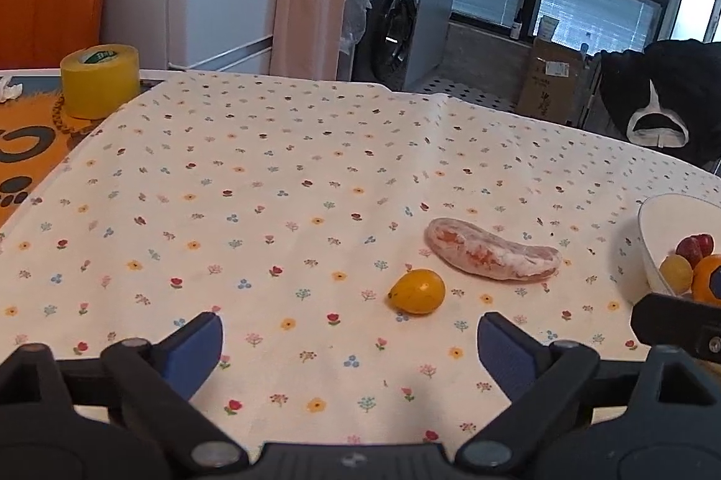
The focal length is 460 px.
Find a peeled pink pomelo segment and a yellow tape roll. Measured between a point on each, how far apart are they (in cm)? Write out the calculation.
Peeled pink pomelo segment: at (491, 257), depth ≈ 26.1 cm
Yellow tape roll: at (99, 79), depth ≈ 36.5 cm
Gap across the image ≈ 34.5 cm
Depth gap = 36.5 - 26.1 = 10.4 cm
Distance = sqrt(gap across the image^2 + depth gap^2) = sqrt(34.5^2 + 10.4^2) = 36.0 cm
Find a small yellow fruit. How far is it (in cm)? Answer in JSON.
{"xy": [417, 290], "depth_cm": 23.5}
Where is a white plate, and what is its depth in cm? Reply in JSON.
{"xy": [652, 223], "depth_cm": 29.7}
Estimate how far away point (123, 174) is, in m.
0.280
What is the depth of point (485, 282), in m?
0.271
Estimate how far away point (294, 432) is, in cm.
17.8
